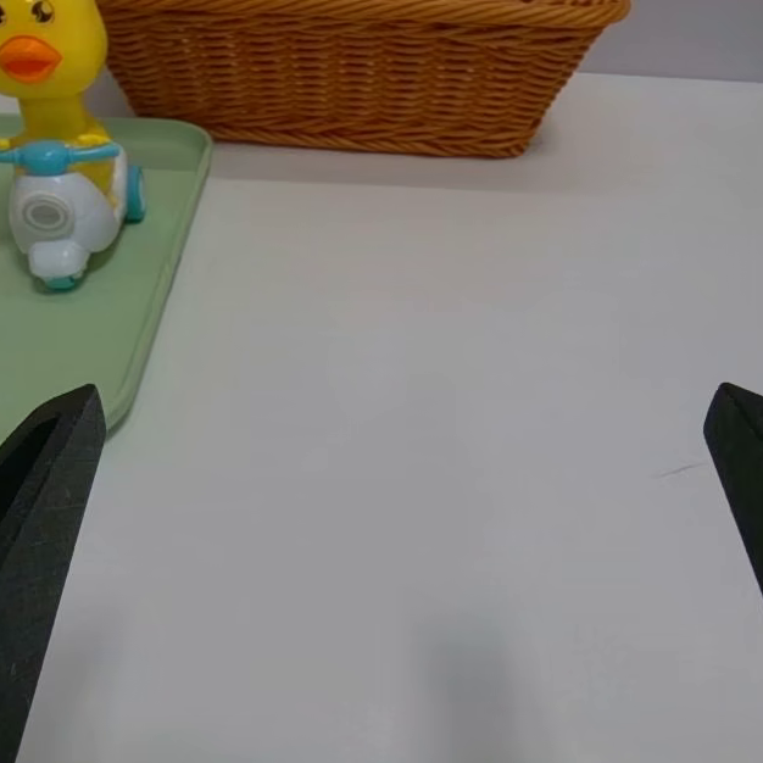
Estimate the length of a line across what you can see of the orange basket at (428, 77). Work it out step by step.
Actual span ≈ 24.0 cm
Edges: (116, 78), (568, 78)
Span in the image = 568 − 116 = 452 px
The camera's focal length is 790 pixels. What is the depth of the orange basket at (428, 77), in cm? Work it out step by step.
Depth = focal length × actual span ÷ span in the image = 790 × 24.0 ÷ 452 = 41.9 cm
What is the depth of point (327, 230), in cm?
38.3
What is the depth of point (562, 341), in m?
0.322
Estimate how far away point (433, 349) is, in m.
0.315
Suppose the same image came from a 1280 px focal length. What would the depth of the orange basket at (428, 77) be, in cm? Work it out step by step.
Depth = focal length × actual span ÷ span in the image = 1280 × 24.0 ÷ 452 = 68.0 cm
